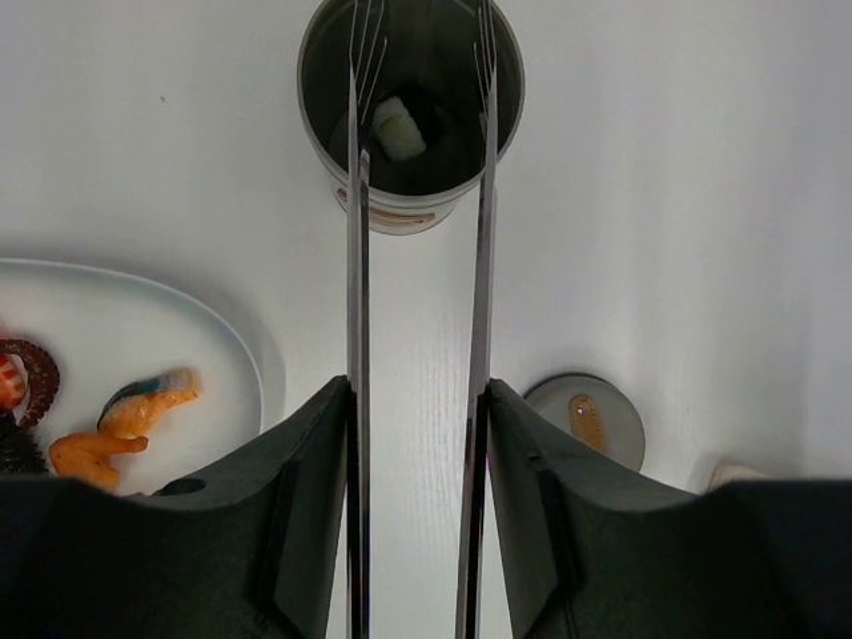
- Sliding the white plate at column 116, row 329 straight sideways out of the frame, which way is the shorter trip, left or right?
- left
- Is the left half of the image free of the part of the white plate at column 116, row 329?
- no
